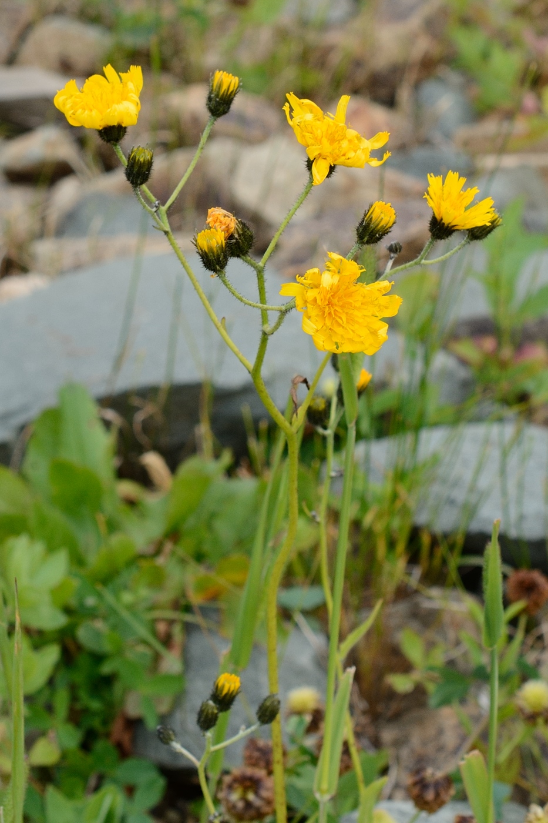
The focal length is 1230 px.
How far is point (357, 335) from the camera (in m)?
0.28
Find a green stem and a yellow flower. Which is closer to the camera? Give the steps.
Green stem: pixel (339, 598), depth ≈ 32.9 cm
Yellow flower: pixel (343, 307), depth ≈ 28.6 cm
Depths: 28.6 < 32.9
Closer to the camera: yellow flower
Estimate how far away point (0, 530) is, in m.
0.49
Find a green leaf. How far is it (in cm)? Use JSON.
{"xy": [493, 591], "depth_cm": 31.5}
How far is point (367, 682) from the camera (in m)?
0.49
